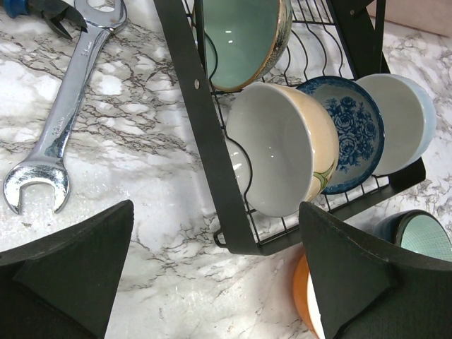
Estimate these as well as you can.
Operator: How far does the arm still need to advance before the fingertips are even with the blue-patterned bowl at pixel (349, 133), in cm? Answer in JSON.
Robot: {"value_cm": 14.1}
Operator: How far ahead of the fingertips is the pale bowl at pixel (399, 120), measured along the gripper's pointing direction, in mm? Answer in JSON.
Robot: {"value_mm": 157}
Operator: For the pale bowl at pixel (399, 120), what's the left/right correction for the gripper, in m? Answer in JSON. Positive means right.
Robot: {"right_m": 0.195}
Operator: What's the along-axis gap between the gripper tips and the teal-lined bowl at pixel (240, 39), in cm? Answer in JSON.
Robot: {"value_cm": 20.0}
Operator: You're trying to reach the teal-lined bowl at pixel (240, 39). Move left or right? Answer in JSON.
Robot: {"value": "right"}
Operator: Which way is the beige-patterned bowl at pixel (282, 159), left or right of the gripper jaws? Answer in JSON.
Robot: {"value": "right"}
